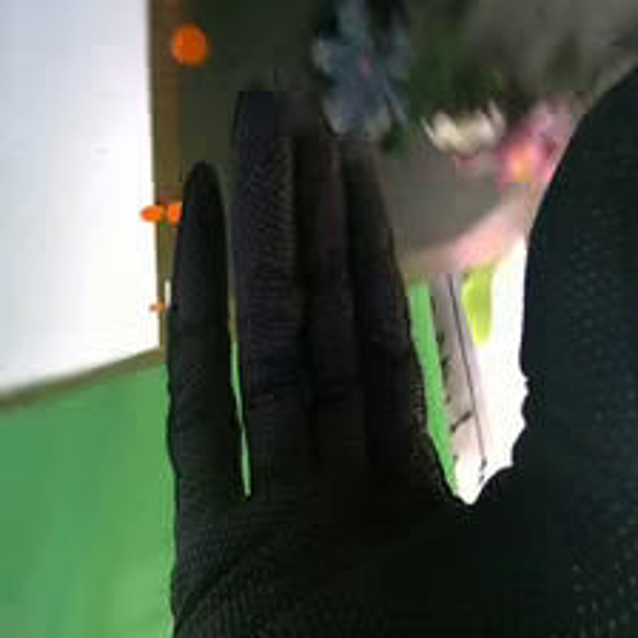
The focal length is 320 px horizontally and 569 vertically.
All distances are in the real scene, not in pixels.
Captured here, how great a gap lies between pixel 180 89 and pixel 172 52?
14 millimetres

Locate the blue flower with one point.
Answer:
(360, 69)

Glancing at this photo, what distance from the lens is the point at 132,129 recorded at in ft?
0.50

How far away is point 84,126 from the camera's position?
0.14m

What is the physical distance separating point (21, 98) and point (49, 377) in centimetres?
25.6

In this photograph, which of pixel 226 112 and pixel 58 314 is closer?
pixel 226 112

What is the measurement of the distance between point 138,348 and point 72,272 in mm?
143

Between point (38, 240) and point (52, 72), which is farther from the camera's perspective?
point (38, 240)

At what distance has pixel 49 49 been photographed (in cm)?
11.7

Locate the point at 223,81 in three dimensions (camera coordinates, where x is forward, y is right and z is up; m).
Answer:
(0.153, -0.047, 0.064)

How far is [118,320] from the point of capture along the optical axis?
0.28m

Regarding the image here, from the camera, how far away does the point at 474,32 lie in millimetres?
193

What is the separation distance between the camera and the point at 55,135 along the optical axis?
0.462ft

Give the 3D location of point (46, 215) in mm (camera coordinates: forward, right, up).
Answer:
(171, -147, 31)

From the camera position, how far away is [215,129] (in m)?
0.17

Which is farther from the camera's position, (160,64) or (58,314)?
(58,314)

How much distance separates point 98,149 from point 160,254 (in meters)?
0.09

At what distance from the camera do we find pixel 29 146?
0.14 m
